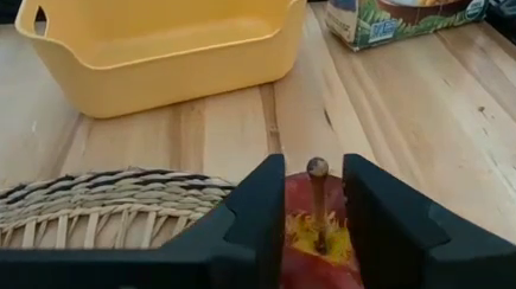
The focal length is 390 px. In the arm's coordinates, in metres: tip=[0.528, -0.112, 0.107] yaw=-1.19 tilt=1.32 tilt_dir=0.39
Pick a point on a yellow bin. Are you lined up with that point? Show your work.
Yellow bin: pixel (167, 21)
Spot straight below the gripper: (316, 208)
Error right in the picture ≈ -0.122 m
Error up in the picture ≈ 0.269 m
Picture right, in the arm's axes = (cos(yaw), sin(yaw)) = (cos(-1.19), sin(-1.19)) = (0.372, -0.928)
Picture up, in the arm's axes = (-sin(yaw), cos(yaw)) = (0.928, 0.372)
Move = error right * picture right + error up * picture up = -0.122 * (0.372, -0.928) + 0.269 * (0.928, 0.372) = (0.204, 0.213) m
Goal = tip + move = (0.528, -0.112) + (0.204, 0.213) = (0.732, 0.101) m
Length of the move = sqrt(0.204^2 + 0.213^2) = 0.295 m
Lined up (within 0.02 m)? 0.295 >= 0.02, so no
